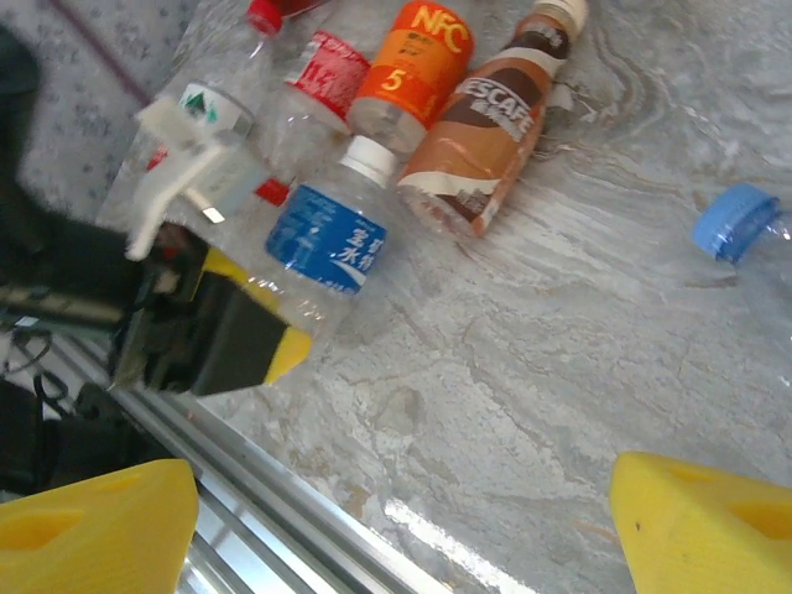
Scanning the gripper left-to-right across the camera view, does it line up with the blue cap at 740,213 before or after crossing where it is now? after
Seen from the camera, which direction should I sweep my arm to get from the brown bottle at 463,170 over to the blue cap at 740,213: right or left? right
